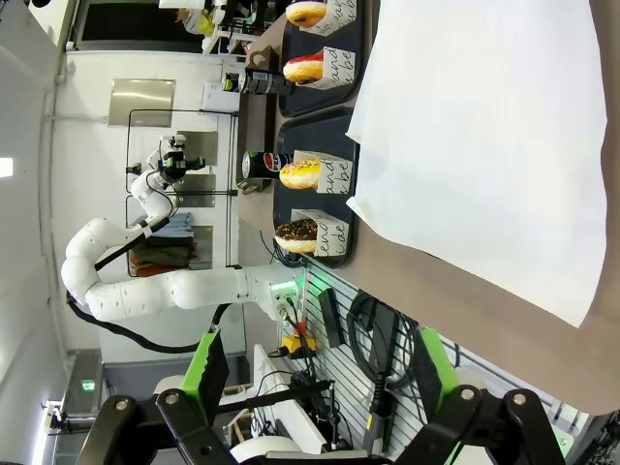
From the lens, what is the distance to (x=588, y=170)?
0.656 feet

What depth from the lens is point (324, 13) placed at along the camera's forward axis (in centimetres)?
47.7

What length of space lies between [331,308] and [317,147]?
43.1cm

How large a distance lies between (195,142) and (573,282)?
4203mm

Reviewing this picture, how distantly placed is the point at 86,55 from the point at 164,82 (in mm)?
1133

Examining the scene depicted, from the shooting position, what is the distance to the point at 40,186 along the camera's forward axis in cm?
313.2

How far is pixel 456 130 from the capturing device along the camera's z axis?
32.3 centimetres

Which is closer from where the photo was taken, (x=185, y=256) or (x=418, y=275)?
(x=418, y=275)

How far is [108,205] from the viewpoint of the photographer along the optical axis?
3.682 metres

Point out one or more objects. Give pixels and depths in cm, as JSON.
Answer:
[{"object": "white paper", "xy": [483, 125], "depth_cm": 29.8}]

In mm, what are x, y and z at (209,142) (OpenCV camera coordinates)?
(-1210, -1156, 3982)

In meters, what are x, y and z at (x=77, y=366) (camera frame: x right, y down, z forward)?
(-3.019, 1.651, 3.633)

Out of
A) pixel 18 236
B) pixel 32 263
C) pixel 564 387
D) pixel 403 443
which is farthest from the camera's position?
pixel 32 263

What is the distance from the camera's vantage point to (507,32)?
25.3 centimetres

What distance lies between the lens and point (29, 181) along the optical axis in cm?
287.0

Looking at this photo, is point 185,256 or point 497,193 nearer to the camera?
point 497,193

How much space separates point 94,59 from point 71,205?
71.39 inches

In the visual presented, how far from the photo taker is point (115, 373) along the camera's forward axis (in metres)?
3.900
